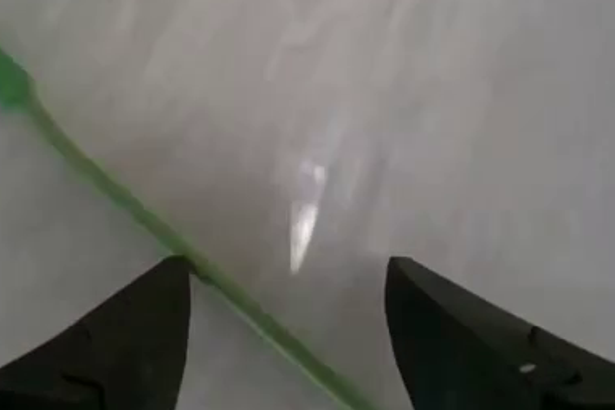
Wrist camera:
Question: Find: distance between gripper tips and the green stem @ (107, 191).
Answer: 5.0 centimeters

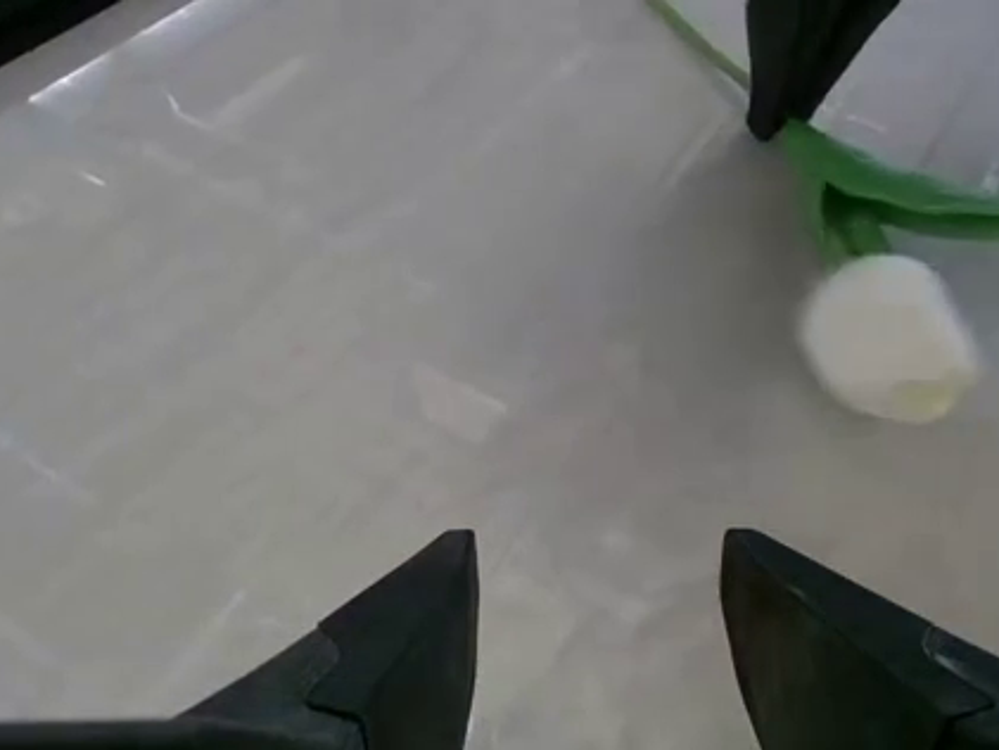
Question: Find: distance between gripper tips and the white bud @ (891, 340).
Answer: 12.9 centimeters

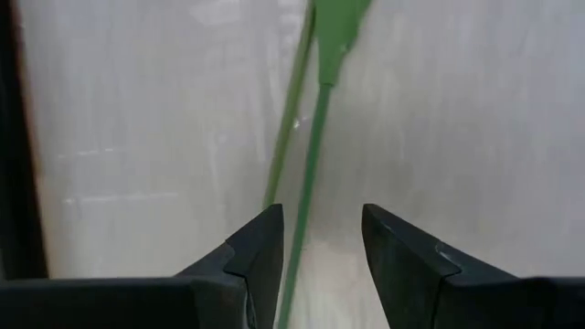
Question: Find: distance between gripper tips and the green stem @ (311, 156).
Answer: 2.6 centimeters

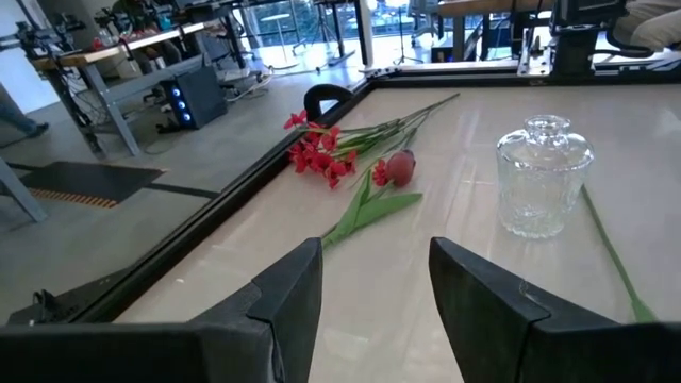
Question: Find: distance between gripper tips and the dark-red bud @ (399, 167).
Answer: 30.3 centimeters

